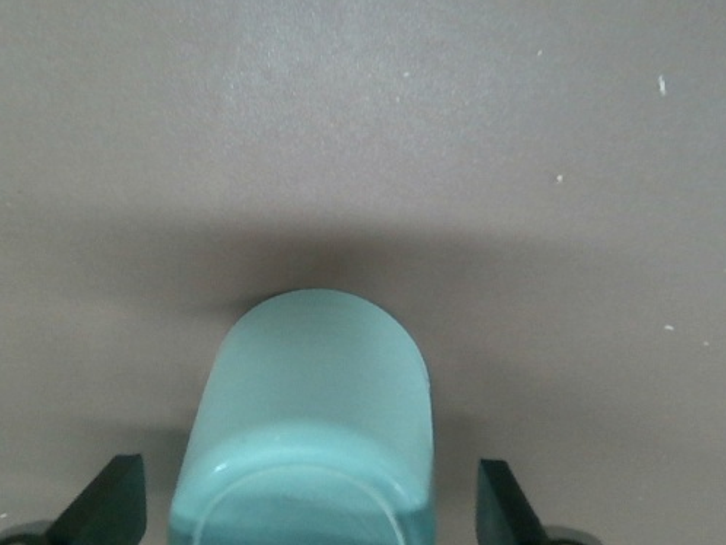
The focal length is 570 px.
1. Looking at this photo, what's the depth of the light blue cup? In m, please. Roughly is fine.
0.11
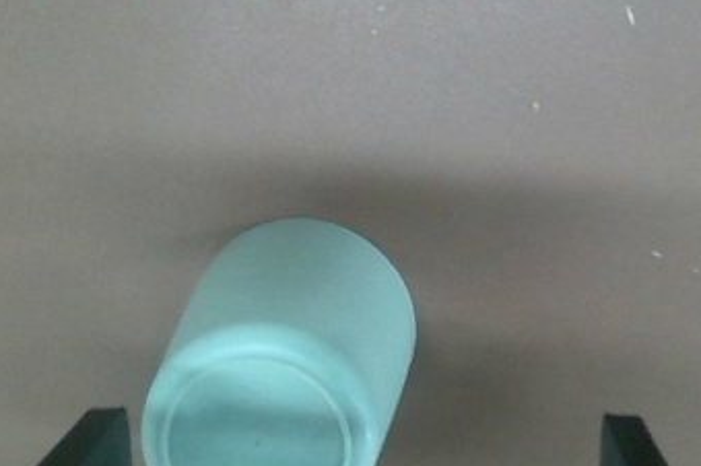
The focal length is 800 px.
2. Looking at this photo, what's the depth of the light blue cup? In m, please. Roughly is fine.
0.18
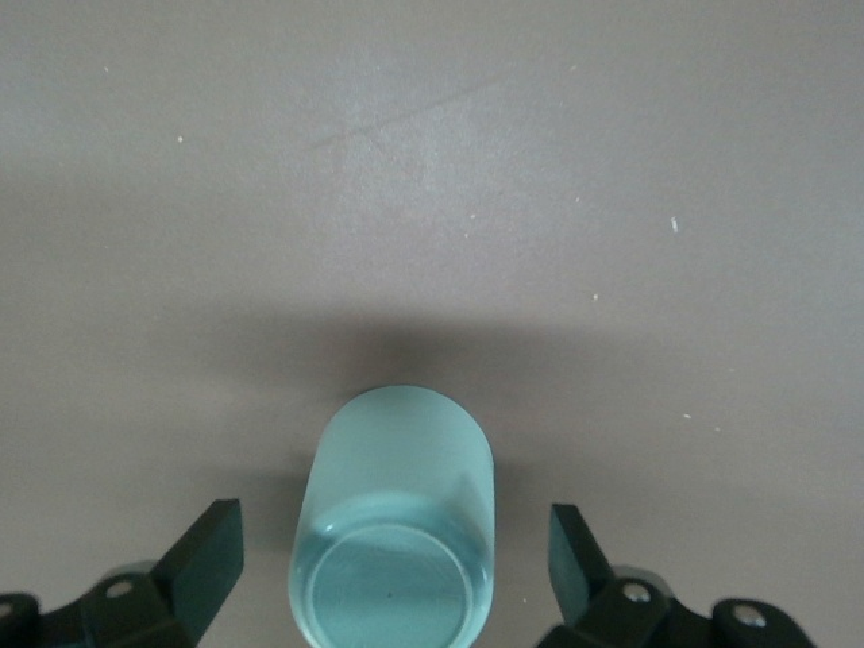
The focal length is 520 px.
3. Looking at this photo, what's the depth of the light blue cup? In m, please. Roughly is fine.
0.14
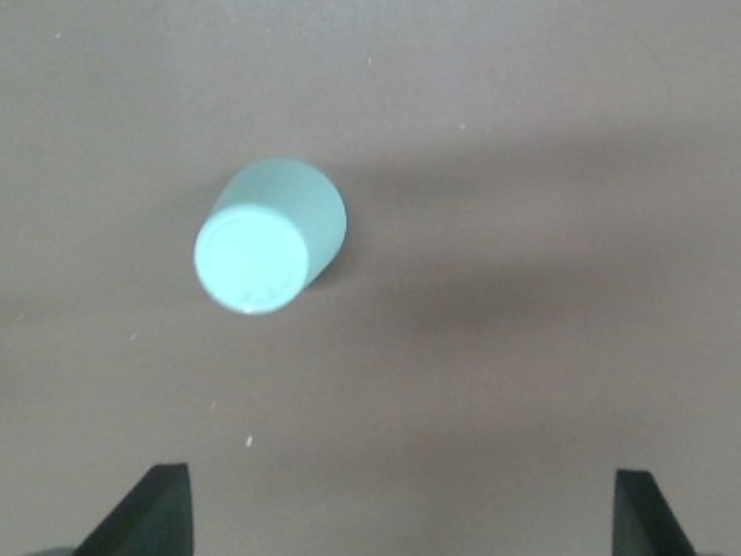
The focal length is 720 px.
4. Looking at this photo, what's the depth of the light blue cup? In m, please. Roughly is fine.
0.35
